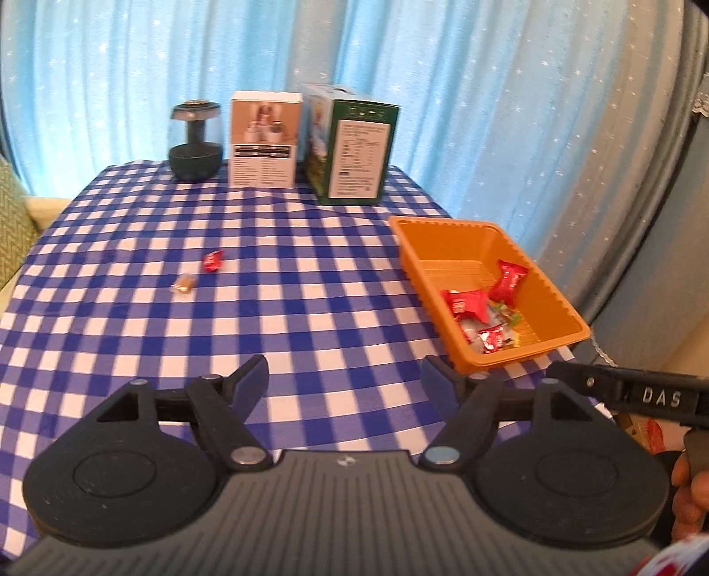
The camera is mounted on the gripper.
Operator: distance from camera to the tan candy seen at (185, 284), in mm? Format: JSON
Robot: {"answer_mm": 381}
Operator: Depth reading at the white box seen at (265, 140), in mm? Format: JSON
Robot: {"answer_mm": 573}
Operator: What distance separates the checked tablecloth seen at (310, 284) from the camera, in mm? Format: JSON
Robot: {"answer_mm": 432}
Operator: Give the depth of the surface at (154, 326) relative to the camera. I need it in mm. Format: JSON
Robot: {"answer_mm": 330}
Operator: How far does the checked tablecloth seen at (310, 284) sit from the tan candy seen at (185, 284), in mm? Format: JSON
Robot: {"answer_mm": 163}
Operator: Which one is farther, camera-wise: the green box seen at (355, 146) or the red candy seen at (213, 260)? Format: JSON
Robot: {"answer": "green box"}
